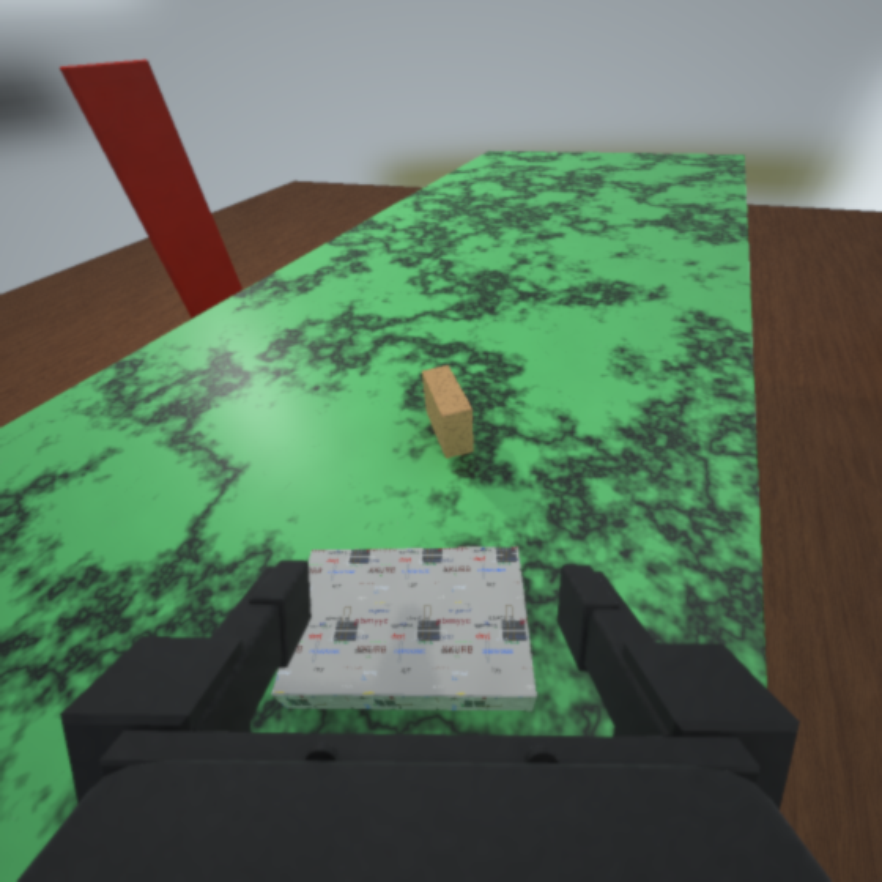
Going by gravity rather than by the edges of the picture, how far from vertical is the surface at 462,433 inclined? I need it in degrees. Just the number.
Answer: 0
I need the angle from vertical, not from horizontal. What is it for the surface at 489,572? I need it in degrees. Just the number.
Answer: 90
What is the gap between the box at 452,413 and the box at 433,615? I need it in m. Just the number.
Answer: 0.117
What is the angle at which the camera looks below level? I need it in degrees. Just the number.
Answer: 44
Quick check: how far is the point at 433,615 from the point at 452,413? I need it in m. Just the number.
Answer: 0.172
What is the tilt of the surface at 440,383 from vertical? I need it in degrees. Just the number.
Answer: 90
